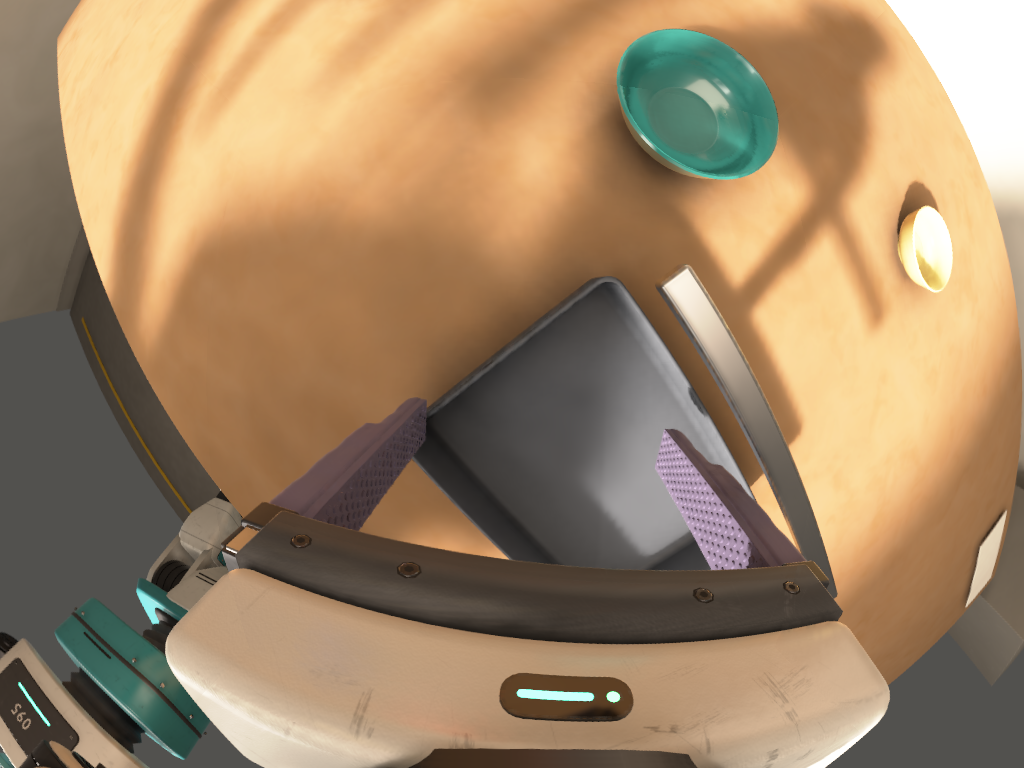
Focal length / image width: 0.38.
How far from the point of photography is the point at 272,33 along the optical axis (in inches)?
7.94

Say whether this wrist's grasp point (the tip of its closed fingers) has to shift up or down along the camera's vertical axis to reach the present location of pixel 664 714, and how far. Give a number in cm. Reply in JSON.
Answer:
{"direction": "down", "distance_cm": 1.9}

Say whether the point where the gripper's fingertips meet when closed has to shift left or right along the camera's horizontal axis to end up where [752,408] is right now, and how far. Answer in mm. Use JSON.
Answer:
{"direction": "right", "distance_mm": 68}

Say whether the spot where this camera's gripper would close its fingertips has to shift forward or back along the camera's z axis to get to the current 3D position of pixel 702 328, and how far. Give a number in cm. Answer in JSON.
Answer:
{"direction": "back", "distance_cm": 9.0}

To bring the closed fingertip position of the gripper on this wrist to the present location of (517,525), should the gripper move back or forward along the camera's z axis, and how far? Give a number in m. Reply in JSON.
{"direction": "forward", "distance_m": 0.076}

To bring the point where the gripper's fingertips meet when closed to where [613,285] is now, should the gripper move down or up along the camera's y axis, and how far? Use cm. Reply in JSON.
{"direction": "up", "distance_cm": 8.3}

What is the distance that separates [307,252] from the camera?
254 mm

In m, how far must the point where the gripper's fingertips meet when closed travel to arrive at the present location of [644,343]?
0.095

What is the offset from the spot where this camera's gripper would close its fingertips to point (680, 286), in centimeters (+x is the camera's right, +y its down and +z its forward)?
(3.6, -5.8, -9.3)

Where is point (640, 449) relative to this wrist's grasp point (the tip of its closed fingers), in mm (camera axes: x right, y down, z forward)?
(74, 19, 57)

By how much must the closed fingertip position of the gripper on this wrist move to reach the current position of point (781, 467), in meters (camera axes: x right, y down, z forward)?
(0.089, 0.005, -0.081)

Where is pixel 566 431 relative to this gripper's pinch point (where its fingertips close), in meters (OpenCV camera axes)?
(0.020, 0.005, 0.057)

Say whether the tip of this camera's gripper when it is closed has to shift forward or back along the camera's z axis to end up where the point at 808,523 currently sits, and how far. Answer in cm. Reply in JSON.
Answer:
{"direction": "back", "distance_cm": 7.5}

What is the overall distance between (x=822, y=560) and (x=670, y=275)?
16.2 cm

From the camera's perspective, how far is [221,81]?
21.4cm

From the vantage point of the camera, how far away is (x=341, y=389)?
0.279 meters

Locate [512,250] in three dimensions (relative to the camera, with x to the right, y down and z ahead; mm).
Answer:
(0, -88, 246)

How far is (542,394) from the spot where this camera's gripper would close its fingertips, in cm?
5.6
